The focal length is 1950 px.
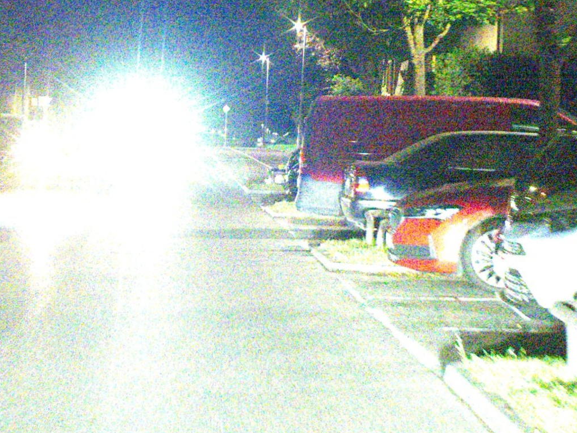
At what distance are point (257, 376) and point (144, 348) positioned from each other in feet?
4.87

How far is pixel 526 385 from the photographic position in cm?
1020

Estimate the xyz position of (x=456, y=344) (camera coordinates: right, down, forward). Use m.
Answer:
(1.13, 0.85, 13.21)

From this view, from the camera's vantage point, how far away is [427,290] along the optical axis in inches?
683

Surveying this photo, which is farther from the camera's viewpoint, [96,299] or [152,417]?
[96,299]

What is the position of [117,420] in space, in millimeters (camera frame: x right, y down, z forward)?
(-856, 1015, 9763)

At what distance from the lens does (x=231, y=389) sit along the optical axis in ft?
35.9

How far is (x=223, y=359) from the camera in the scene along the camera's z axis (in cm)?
1232

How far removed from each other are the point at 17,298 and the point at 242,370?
199 inches

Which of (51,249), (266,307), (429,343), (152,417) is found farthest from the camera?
(51,249)

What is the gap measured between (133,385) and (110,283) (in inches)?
273

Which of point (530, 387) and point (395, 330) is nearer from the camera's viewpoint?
point (530, 387)

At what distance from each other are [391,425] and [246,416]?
2.48 ft

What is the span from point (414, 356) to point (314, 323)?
84.0 inches

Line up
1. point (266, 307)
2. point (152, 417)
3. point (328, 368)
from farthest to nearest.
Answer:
1. point (266, 307)
2. point (328, 368)
3. point (152, 417)

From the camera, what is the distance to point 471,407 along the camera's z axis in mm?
10182

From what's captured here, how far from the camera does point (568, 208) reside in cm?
1225

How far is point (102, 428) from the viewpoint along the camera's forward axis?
31.6 ft

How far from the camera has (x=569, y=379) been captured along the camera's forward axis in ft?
33.9

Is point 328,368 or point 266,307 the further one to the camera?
point 266,307

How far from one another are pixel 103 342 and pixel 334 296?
399 cm

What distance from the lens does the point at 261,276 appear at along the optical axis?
61.7 ft

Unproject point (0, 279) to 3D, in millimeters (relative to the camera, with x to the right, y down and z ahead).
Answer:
(-2706, 588, 18257)
